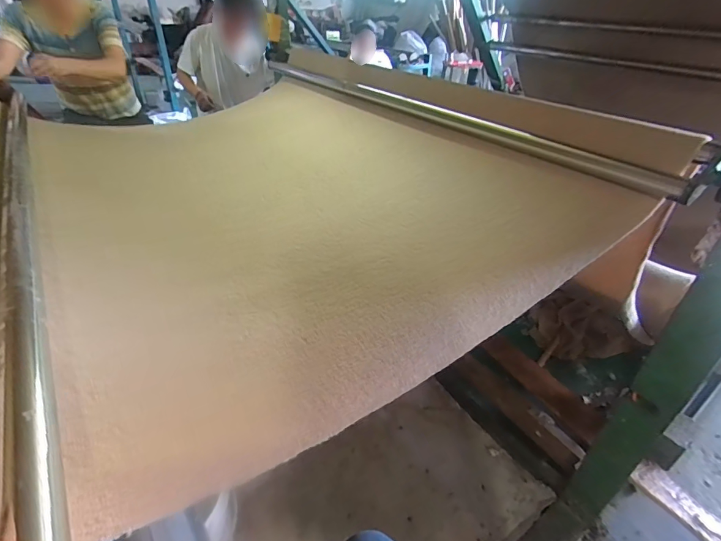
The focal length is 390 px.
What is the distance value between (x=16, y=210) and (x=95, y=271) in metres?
0.203

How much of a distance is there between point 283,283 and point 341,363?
0.749 feet

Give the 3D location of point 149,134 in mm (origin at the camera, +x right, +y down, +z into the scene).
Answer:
(-754, -487, 1409)

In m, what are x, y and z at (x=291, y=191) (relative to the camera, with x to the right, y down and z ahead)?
(-0.206, -0.237, 1.177)

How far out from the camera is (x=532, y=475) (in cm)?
161.4

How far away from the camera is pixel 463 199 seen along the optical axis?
1.023 metres

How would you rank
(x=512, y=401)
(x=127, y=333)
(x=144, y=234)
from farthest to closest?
(x=512, y=401), (x=144, y=234), (x=127, y=333)

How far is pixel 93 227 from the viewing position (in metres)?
0.841

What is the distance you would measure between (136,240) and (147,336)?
349 mm

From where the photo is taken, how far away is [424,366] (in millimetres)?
672

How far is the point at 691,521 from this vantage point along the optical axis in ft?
4.359

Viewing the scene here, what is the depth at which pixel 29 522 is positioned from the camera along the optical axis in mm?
314

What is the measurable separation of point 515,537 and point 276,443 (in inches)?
51.97

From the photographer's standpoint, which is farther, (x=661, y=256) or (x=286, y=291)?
(x=661, y=256)

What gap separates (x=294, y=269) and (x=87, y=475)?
1.588ft

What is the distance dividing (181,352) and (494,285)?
0.565m

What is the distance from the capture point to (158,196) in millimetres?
1048

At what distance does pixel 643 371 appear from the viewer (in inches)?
41.76

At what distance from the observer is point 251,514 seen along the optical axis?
1.387 m

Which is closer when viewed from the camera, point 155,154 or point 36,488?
point 36,488

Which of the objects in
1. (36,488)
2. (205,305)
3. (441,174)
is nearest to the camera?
(36,488)

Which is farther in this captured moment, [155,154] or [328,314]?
[155,154]

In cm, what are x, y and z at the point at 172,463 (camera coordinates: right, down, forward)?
(-21.2, 21.8, 44.4)
